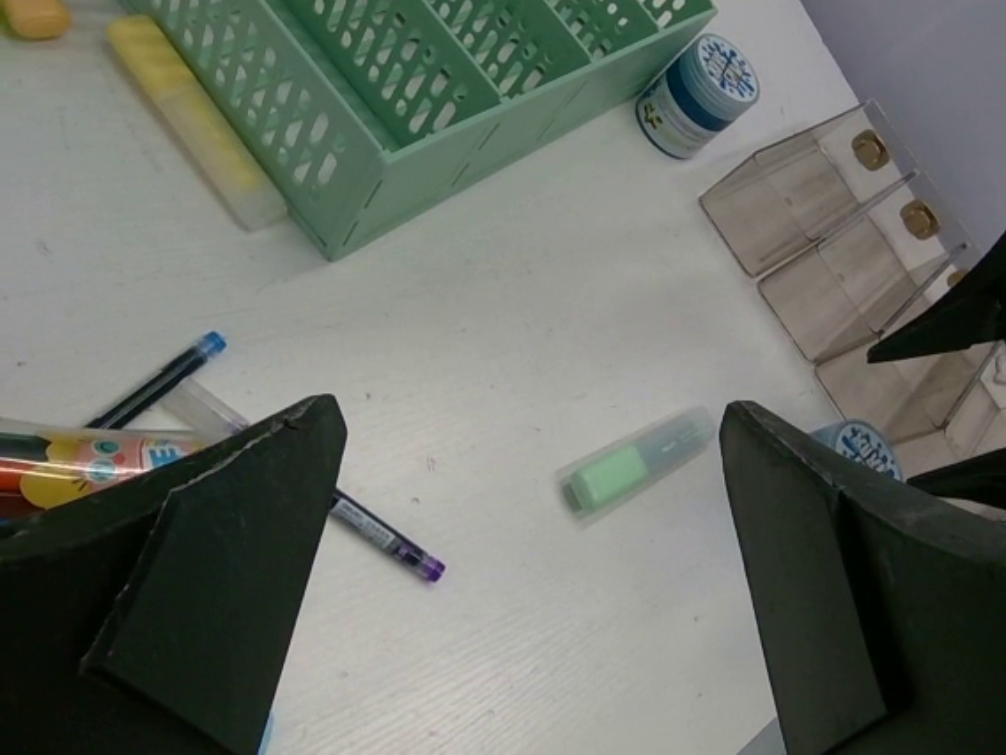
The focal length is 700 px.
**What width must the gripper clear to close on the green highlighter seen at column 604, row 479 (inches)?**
1.1

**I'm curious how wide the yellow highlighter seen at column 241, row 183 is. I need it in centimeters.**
2.2

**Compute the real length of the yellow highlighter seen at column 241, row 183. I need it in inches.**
4.6

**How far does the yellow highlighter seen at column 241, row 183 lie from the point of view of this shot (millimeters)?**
338

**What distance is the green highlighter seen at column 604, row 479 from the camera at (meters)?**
0.372

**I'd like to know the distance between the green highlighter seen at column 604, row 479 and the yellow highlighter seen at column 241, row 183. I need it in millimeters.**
237

